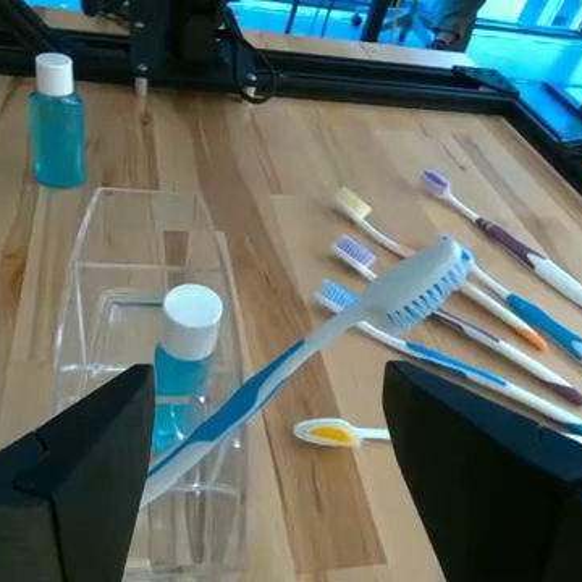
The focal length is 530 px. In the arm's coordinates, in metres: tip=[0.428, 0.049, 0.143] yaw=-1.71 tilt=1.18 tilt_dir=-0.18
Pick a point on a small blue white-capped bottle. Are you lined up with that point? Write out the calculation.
Small blue white-capped bottle: at (185, 359)
Spot straight below the gripper: below the image
Error right in the image ≈ -0.021 m
Error up in the image ≈ 0.062 m
Image right, in the arm's axes = (cos(yaw), sin(yaw)) = (cos(-1.71), sin(-1.71)) = (-0.139, -0.990)
Image up, in the arm's axes = (-sin(yaw), cos(yaw)) = (0.990, -0.139)
Move = error right * image right + error up * image up = -0.021 * (-0.139, -0.990) + 0.062 * (0.990, -0.139) = (0.064, 0.012) m
Target = tip + move = (0.428, 0.049) + (0.064, 0.012) = (0.492, 0.061) m
Length of the move = sqrt(0.064^2 + 0.012^2) = 0.065 m
Lined up (within 0.02 m)? 0.065 >= 0.02, so no
